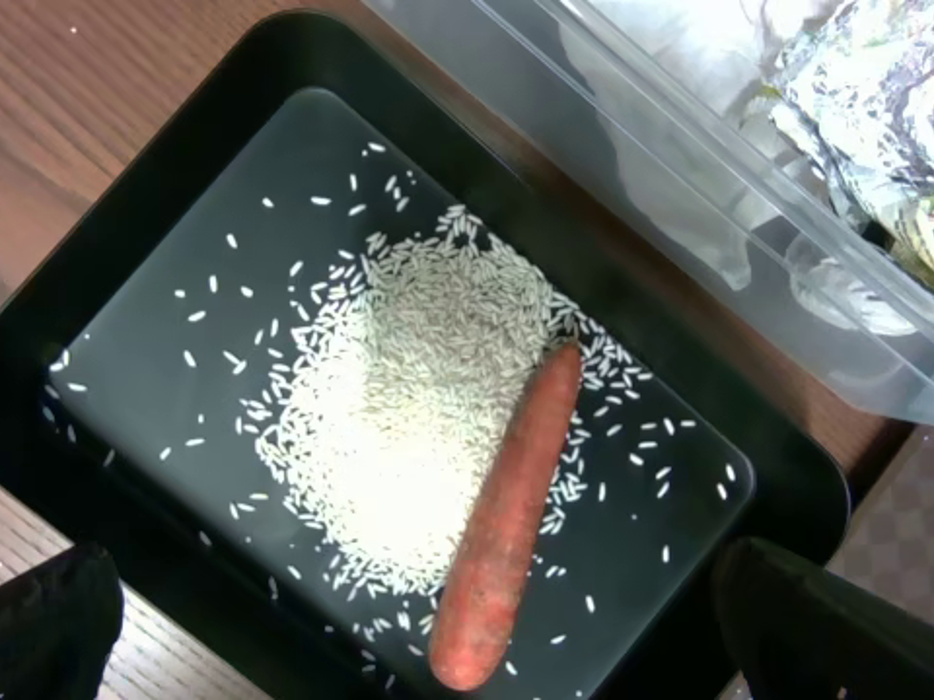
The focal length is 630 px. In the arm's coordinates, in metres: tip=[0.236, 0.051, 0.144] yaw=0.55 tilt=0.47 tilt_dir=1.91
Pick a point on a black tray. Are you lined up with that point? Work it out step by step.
Black tray: pixel (139, 504)
Where the gripper would land: (370, 440)
Error right in the image ≈ -0.088 m
Error up in the image ≈ -0.025 m
Image right, in the arm's axes = (cos(yaw), sin(yaw)) = (cos(0.55), sin(0.55)) = (0.853, 0.523)
Image up, in the arm's axes = (-sin(yaw), cos(yaw)) = (-0.523, 0.853)
Move = error right × image right + error up × image up = -0.088 × (0.853, 0.523) + (-0.025) × (-0.523, 0.853) = (-0.062, -0.067) m
New position = tip + move = (0.236, 0.051) + (-0.062, -0.067) = (0.174, -0.016) m
Length of the move = √((-0.062)² + (-0.067)²) = 0.091 m
Lined up (within 0.02 m)? 0.091 ≥ 0.02, so no
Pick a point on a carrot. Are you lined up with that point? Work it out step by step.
Carrot: pixel (483, 590)
Where the gripper would land: (370, 440)
Error right in the image ≈ 0.040 m
Error up in the image ≈ -0.050 m
Image right, in the arm's axes = (cos(yaw), sin(yaw)) = (cos(0.55), sin(0.55)) = (0.853, 0.523)
Image up, in the arm's axes = (-sin(yaw), cos(yaw)) = (-0.523, 0.853)
Move = error right × image right + error up × image up = 0.040 × (0.853, 0.523) + (-0.050) × (-0.523, 0.853) = (0.060, -0.022) m
New position = tip + move = (0.236, 0.051) + (0.060, -0.022) = (0.296, 0.029) m
Length of the move = √(0.060² + (-0.022)²) = 0.064 m
Lined up (within 0.02 m)? 0.064 ≥ 0.02, so no
